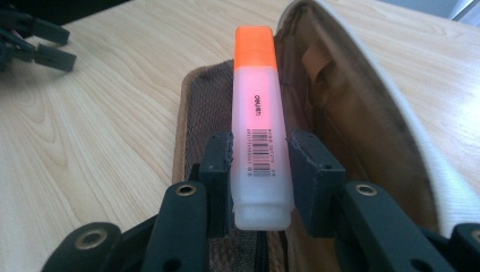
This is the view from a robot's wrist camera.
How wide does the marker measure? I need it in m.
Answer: 0.022
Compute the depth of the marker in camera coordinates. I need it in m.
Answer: 0.099
